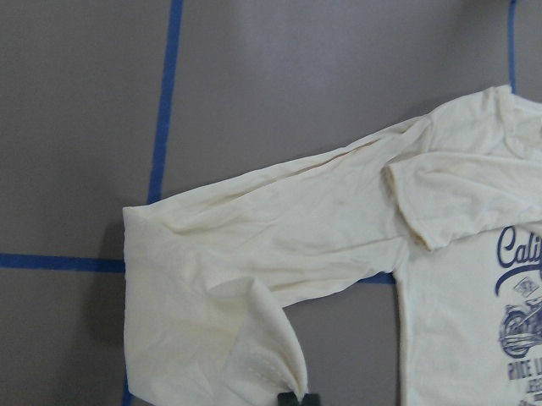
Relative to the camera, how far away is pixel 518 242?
0.440 meters

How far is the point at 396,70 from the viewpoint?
41.6cm

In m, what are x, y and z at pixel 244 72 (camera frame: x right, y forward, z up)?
(-0.025, 0.357, 0.121)

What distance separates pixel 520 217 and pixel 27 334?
48.8 centimetres

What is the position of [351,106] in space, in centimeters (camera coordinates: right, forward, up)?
(8.0, 39.2, 9.8)

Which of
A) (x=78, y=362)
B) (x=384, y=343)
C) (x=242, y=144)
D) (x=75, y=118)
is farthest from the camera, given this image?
(x=384, y=343)

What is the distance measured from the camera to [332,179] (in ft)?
1.221

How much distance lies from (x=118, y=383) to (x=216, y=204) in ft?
0.505

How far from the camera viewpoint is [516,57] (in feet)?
1.579

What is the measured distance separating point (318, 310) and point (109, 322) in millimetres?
174

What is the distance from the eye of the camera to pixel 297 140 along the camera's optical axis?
36.7 cm

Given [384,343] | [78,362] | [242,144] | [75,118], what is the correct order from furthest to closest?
[384,343], [242,144], [75,118], [78,362]

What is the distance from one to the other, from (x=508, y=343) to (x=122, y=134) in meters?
0.440

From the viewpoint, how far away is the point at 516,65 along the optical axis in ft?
1.573

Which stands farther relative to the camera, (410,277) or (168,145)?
(410,277)

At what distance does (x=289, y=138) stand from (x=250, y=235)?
0.099m

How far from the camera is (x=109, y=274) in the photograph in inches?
11.69

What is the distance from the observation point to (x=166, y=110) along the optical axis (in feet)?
1.077

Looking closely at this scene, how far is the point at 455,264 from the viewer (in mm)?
403

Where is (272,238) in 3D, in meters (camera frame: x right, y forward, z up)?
(0.001, 0.342, -0.029)

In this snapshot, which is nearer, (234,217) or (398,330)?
(234,217)

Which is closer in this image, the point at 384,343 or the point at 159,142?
the point at 159,142

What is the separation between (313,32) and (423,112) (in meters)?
0.144
